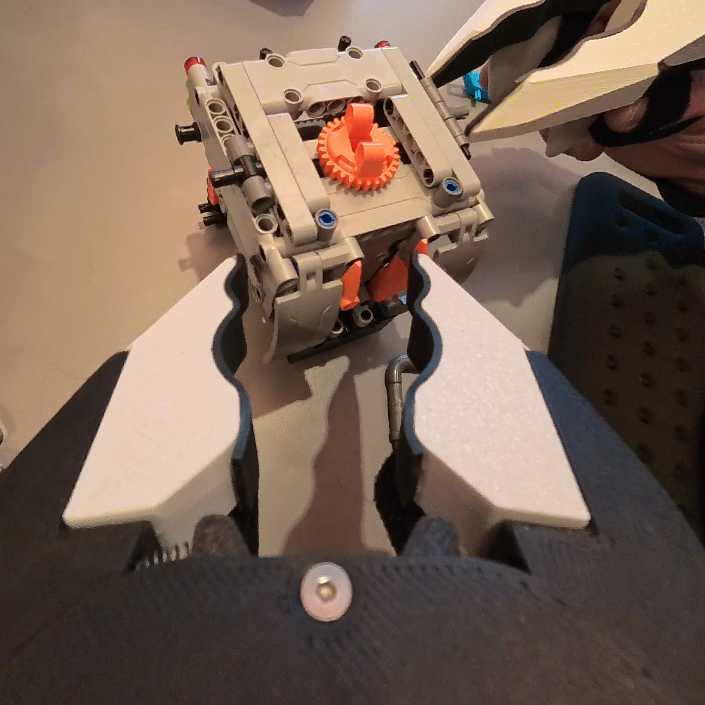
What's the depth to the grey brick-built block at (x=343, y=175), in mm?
132 mm
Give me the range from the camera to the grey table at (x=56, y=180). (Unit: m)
0.202 m
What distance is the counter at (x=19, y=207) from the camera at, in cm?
19.4 cm
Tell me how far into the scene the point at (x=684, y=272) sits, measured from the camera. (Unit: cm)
29.1 cm
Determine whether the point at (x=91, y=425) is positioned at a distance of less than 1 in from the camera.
no
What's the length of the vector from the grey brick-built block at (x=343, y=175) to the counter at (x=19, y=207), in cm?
17.7 cm
